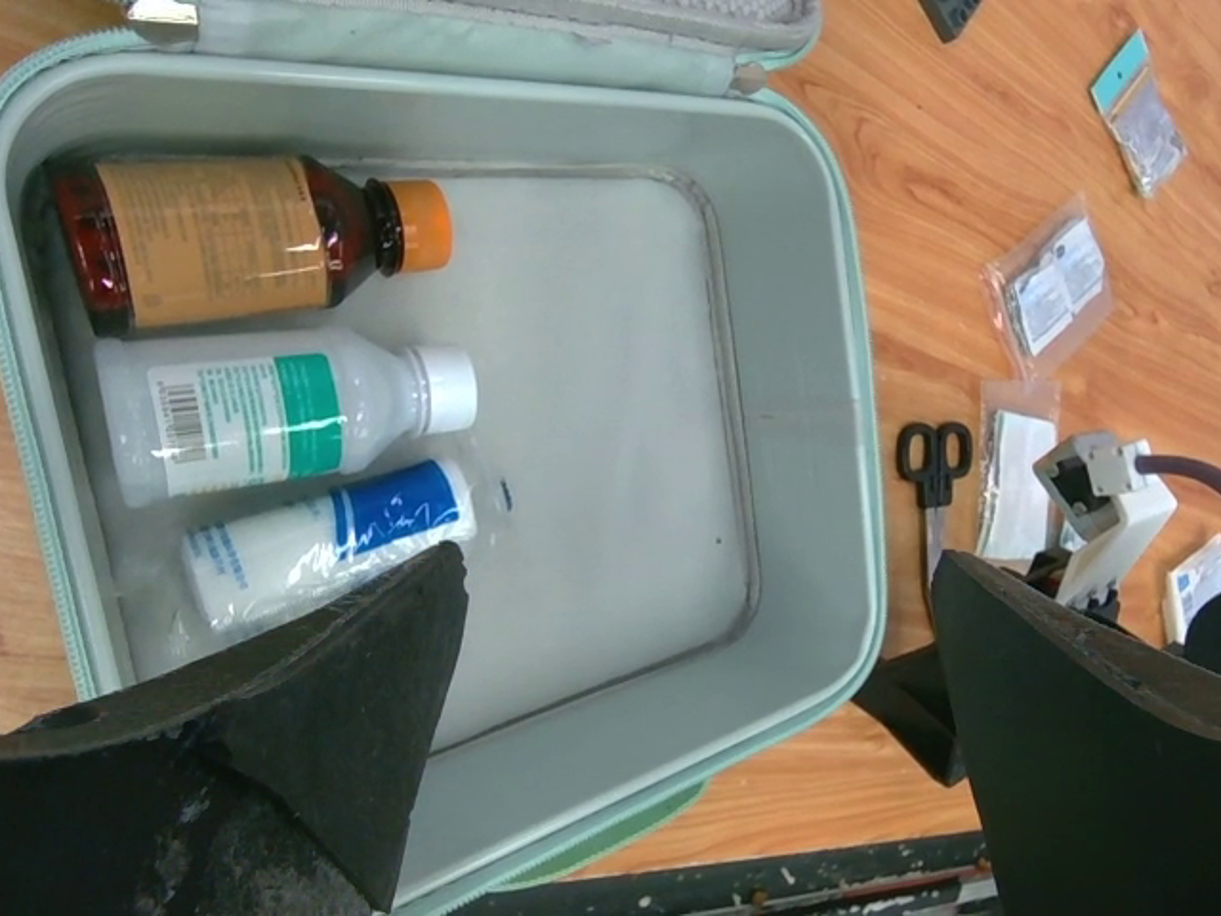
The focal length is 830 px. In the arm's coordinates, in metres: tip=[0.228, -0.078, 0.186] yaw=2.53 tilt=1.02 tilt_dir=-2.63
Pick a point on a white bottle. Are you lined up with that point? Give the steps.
White bottle: pixel (277, 405)
Where the gripper would land if lowered straight down: (442, 512)
Offset right in the picture ≈ -0.050 m
Offset up in the picture ≈ 0.032 m
Picture right, in the arm's axes = (cos(yaw), sin(yaw)) = (cos(2.53), sin(2.53)) = (-0.819, 0.574)
Picture up, in the arm's axes = (-sin(yaw), cos(yaw)) = (-0.574, -0.819)
Move = offset right × picture right + offset up × picture up = -0.050 × (-0.819, 0.574) + 0.032 × (-0.574, -0.819) = (0.023, -0.055) m
Target = tip + move = (0.228, -0.078) + (0.023, -0.055) = (0.251, -0.133) m
Distance to move = √(0.023² + (-0.055)²) = 0.060 m
Lined up (within 0.02 m)? 0.060 ≥ 0.02, so no
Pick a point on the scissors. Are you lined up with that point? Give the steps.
Scissors: pixel (935, 472)
Where the gripper would land if lowered straight down: (442, 512)
Offset right in the picture ≈ 0.287 m
Offset up in the picture ≈ 0.012 m
Picture right, in the arm's axes = (cos(yaw), sin(yaw)) = (cos(2.53), sin(2.53)) = (-0.819, 0.574)
Picture up, in the arm's axes = (-sin(yaw), cos(yaw)) = (-0.574, -0.819)
Move = offset right × picture right + offset up × picture up = 0.287 × (-0.819, 0.574) + 0.012 × (-0.574, -0.819) = (-0.242, 0.155) m
Target = tip + move = (0.228, -0.078) + (-0.242, 0.155) = (-0.014, 0.077) m
Distance to move = √((-0.242)² + 0.155²) = 0.287 m
Lined up (within 0.02 m)? 0.287 ≥ 0.02, so no
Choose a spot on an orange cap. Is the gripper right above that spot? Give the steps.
Orange cap: pixel (424, 208)
Where the gripper would land if lowered straight down: (442, 512)
Offset right in the picture ≈ -0.009 m
Offset up in the picture ≈ 0.094 m
Picture right, in the arm's axes = (cos(yaw), sin(yaw)) = (cos(2.53), sin(2.53)) = (-0.819, 0.574)
Picture up, in the arm's axes = (-sin(yaw), cos(yaw)) = (-0.574, -0.819)
Move = offset right × picture right + offset up × picture up = -0.009 × (-0.819, 0.574) + 0.094 × (-0.574, -0.819) = (-0.047, -0.082) m
Target = tip + move = (0.228, -0.078) + (-0.047, -0.082) = (0.181, -0.160) m
Distance to move = √((-0.047)² + (-0.082)²) = 0.095 m
Lined up (within 0.02 m)? 0.095 ≥ 0.02, so no
